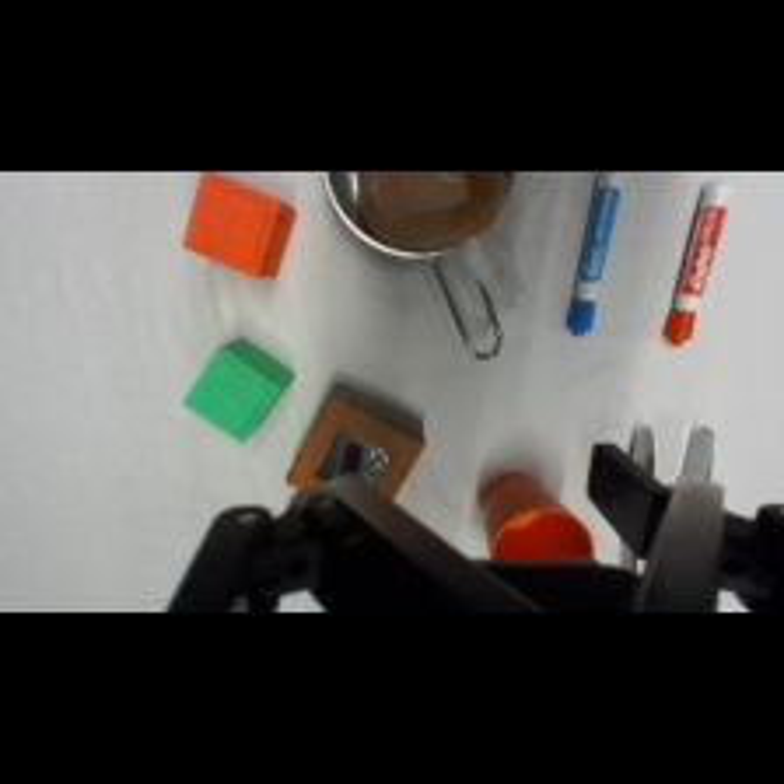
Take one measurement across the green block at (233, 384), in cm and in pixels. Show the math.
Actual span: about 5.7 cm
Opposite edges: (208, 367), (272, 410)
Apparent span = sqrt((272 - 208)^2 + (410 - 367)^2) = 77 px
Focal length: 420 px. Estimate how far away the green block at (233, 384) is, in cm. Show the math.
Depth = focal length * actual span / apparent span = 420 * 5.7 / 77 = 31.1 cm
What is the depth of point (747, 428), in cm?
39.0
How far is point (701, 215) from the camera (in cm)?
33.5
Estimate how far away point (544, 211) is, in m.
0.342
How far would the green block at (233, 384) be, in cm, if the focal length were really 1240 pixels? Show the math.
Depth = focal length * actual span / apparent span = 1240 * 5.7 / 77 = 91.8 cm
